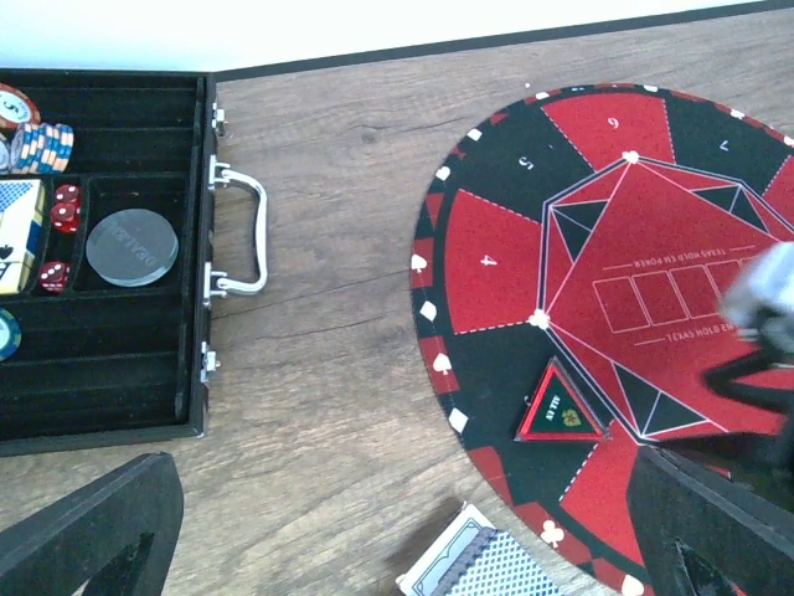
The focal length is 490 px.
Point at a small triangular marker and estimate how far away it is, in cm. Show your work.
Location: (558, 415)
Edge pixels: (560, 363), (561, 440)
Size in the image = √((561 - 560)² + (440 - 363)²) = 77 px
Physical size ≈ 5.6 cm
Depth = focal length × physical size / size in the image = 490 × 5.6 / 77 = 35.6 cm
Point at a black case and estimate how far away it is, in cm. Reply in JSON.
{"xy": [112, 365], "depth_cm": 30.8}
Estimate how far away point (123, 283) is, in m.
0.34
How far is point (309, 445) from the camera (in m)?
0.32
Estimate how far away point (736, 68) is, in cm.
54.5
